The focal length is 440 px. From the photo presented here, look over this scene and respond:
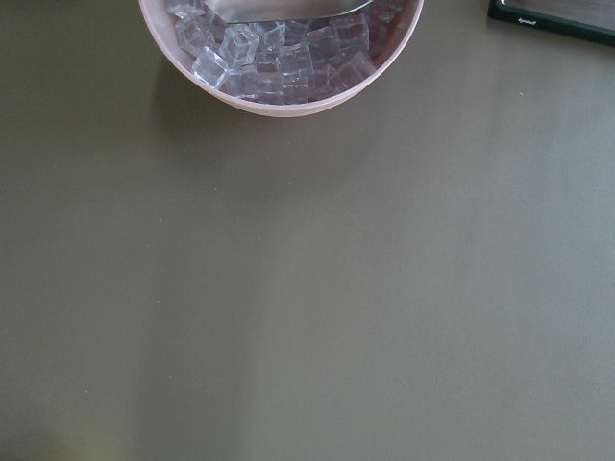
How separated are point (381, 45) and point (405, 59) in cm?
6.9

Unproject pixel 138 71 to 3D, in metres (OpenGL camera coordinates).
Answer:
(-0.150, 0.139, -0.393)

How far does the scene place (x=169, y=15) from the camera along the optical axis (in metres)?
0.335

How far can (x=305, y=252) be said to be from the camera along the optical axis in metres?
0.383

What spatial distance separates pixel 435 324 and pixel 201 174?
0.240 meters

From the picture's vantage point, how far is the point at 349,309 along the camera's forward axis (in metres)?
0.380

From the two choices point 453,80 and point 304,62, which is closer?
point 304,62

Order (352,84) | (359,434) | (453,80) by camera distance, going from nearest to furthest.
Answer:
(352,84) < (359,434) < (453,80)

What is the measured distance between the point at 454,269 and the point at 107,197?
0.306m

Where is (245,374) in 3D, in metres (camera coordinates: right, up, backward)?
(-0.053, -0.122, -0.374)

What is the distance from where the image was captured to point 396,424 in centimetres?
37.3

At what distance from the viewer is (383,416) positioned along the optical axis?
373mm

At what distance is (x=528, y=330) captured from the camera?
1.252ft

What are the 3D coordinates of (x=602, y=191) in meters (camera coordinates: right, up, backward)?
(0.260, 0.033, -0.393)

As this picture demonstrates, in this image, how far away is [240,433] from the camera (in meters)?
0.370

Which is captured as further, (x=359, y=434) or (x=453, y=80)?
(x=453, y=80)

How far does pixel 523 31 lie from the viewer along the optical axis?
40.3 centimetres

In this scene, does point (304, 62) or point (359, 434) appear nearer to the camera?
point (304, 62)

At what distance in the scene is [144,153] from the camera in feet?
1.269

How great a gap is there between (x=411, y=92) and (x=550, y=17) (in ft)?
0.455

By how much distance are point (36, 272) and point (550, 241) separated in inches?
17.46

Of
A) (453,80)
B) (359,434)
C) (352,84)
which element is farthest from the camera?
(453,80)

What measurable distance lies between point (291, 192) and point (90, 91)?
198 millimetres
